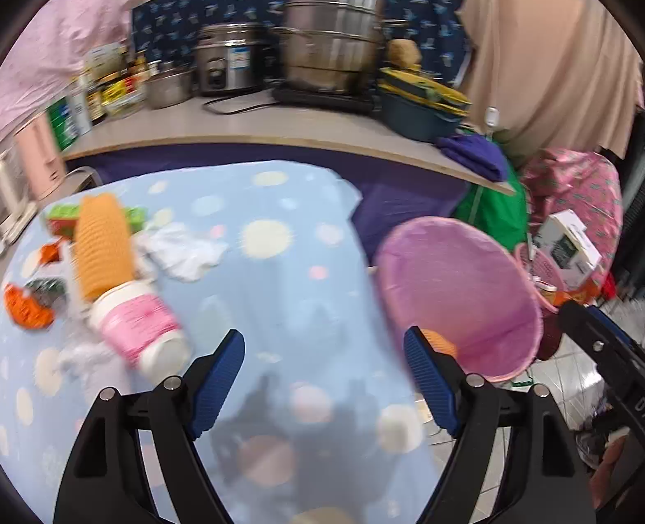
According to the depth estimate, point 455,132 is 50.6 centimetres from the camera.
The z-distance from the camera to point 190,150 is 45.8 centimetres.
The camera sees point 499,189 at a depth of 46.2 centimetres.
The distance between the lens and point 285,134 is 44.4 centimetres.
